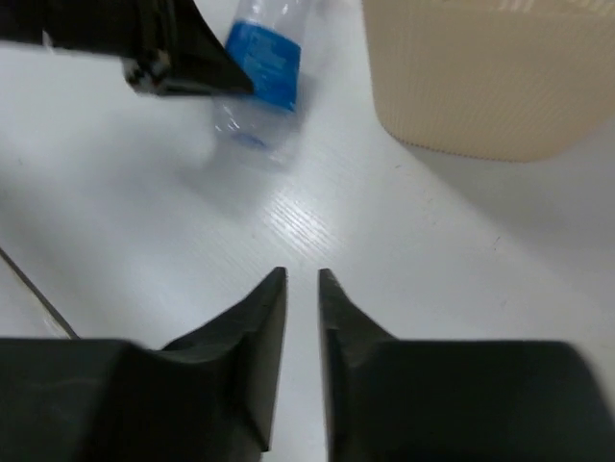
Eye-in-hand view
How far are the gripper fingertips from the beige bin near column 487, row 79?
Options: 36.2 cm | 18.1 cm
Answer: 18.1 cm
